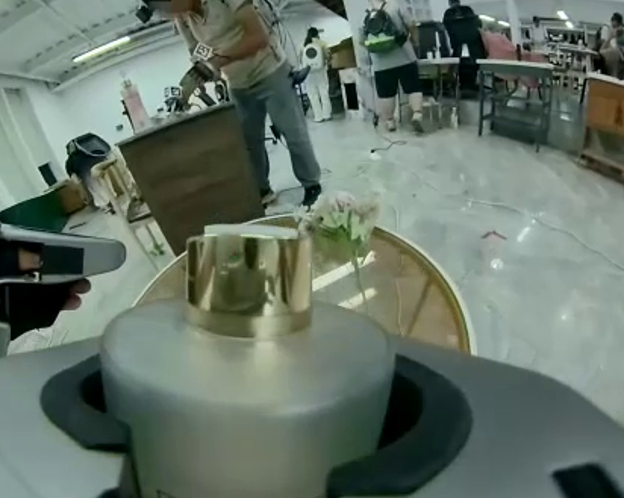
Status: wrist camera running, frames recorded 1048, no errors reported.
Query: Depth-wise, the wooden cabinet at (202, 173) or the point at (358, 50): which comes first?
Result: The wooden cabinet at (202, 173)
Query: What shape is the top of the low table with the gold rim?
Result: It appears to be round.
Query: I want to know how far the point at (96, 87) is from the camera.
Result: Approx. 2.6m
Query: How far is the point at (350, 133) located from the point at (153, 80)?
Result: Approx. 4.4m
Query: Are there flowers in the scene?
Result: Yes, there are.
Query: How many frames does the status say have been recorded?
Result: 1048 frames
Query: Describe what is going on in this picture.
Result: A gripper holds a pale, frosted-looking bottle with a shiny gold top close to the camera. Behind it are a low table with a gold rim and some flowers. Farther back, several people are standing in a large, bright room with desks and a glossy pale floor.
